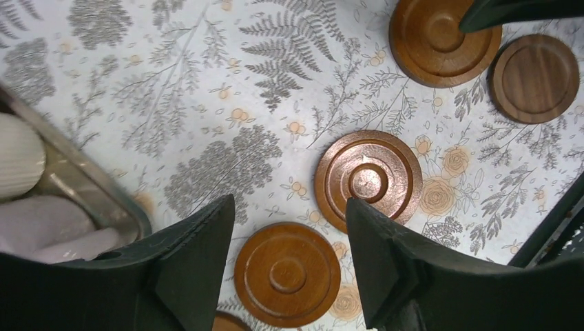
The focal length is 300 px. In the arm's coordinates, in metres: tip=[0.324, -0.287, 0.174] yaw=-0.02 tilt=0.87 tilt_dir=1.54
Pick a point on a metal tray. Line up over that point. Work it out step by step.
Metal tray: at (89, 196)
Spot straight below the gripper: (289, 186)
Error right in the image ≈ -0.207 m
Error up in the image ≈ -0.012 m
Image right, in the arm's axes = (cos(yaw), sin(yaw)) = (cos(-0.02), sin(-0.02)) = (1.000, -0.020)
Image up, in the arm's axes = (-sin(yaw), cos(yaw)) = (0.020, 1.000)
Move = error right * image right + error up * image up = -0.207 * (1.000, -0.020) + (-0.012) * (0.020, 1.000) = (-0.207, -0.008) m
New position = tip + move = (0.324, -0.287) + (-0.207, -0.008) = (0.117, -0.295) m
Distance to move = sqrt((-0.207)^2 + (-0.008)^2) = 0.207 m
Lined up before moving (within 0.02 m)? 0.207 >= 0.02, so no
